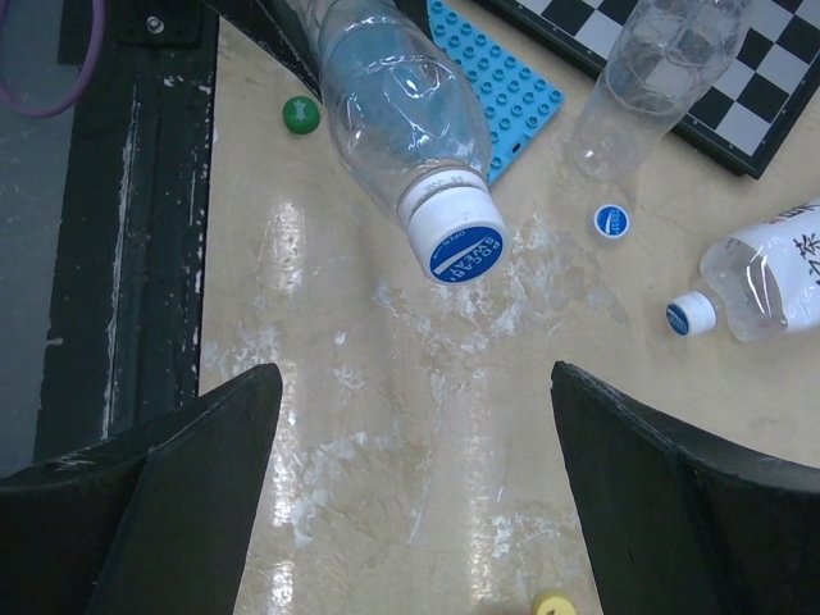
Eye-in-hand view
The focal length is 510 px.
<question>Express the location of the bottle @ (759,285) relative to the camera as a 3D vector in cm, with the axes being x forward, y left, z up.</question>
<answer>34.9, -23.7, 2.1</answer>
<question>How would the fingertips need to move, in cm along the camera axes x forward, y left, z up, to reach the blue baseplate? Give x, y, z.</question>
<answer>26.3, -8.3, 19.3</answer>
